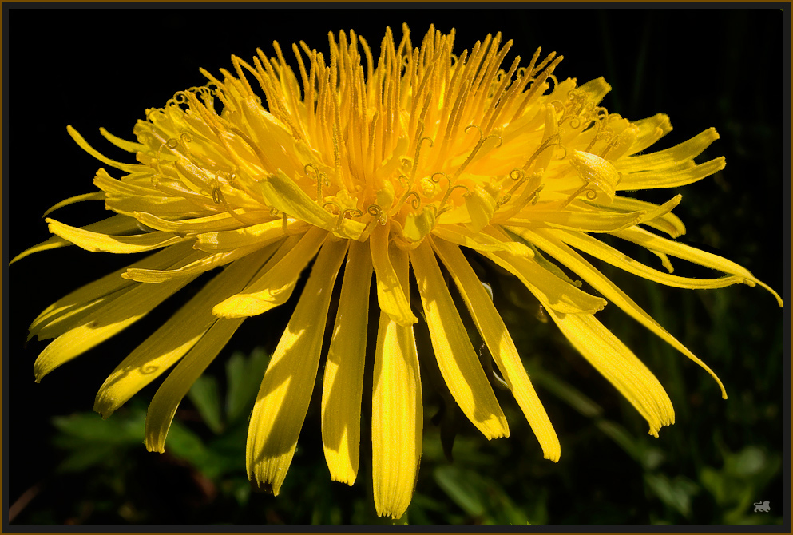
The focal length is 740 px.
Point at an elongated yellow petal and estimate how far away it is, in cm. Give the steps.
Location: (395, 411)
Edges: (393, 517), (398, 251)
Size in pixels = √((398 - 393)² + (517 - 251)²) = 266 px
Physical size ≈ 1.5 cm
Depth = focal length × physical size / size in pixels = 740 × 1.5 / 266 = 4.2 cm
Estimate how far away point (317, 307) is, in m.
0.04
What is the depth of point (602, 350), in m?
0.04
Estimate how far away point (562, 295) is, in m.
0.04
